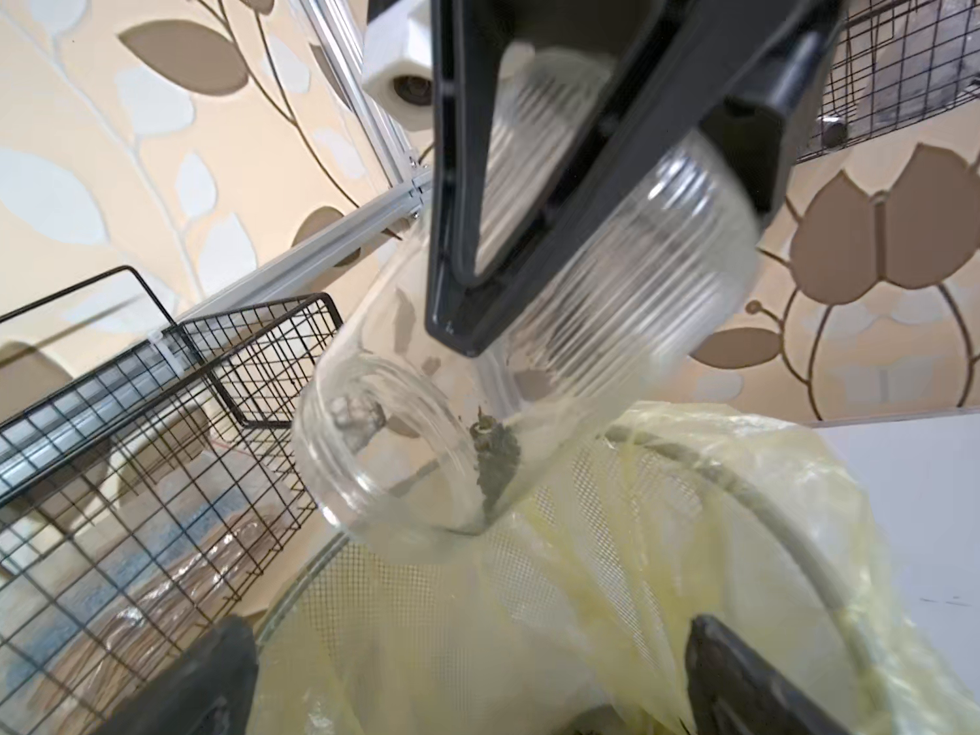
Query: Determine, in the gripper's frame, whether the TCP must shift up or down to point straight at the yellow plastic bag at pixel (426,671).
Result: down
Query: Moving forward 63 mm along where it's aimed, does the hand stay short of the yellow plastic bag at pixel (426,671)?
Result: yes
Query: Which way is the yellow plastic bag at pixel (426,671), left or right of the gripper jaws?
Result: left
